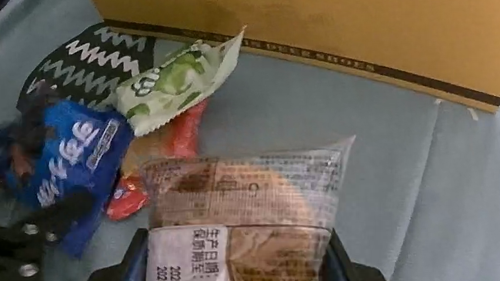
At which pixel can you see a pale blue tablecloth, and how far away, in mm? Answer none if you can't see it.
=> x=447, y=230, 168 mm
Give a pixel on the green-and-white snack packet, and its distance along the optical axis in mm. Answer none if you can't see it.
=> x=178, y=77, 206 mm
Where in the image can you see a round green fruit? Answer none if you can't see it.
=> none
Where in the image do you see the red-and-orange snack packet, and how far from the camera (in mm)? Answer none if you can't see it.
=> x=178, y=136, 204 mm
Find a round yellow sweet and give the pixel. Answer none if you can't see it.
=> none
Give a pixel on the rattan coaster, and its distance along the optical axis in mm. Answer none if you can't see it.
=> none
